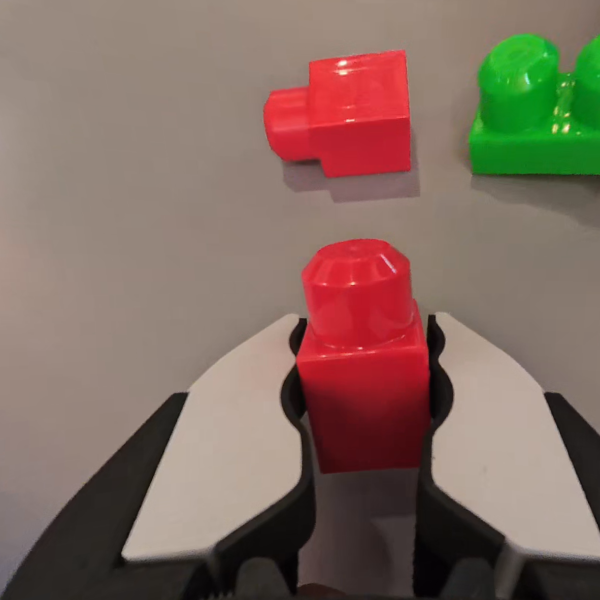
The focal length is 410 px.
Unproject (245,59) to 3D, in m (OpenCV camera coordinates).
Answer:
(-0.023, -0.116, 0.226)

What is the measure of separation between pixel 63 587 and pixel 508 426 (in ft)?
0.255

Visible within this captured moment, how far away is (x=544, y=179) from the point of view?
0.538 feet

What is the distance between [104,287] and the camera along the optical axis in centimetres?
20.1

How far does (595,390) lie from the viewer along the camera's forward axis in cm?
13.1

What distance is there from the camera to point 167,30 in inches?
9.64

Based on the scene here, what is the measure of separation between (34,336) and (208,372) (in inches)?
5.30

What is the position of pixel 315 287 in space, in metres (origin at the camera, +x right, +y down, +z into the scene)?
(0.005, -0.002, 0.095)

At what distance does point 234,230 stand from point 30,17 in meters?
0.182

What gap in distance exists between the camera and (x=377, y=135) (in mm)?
163

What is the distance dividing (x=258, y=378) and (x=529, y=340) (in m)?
0.108

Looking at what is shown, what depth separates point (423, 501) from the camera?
6.6 cm

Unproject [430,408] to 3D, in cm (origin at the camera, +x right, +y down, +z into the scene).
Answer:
(3.4, 2.8, 9.9)

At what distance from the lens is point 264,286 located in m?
0.181

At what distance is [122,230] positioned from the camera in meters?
0.209

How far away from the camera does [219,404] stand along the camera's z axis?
0.091m
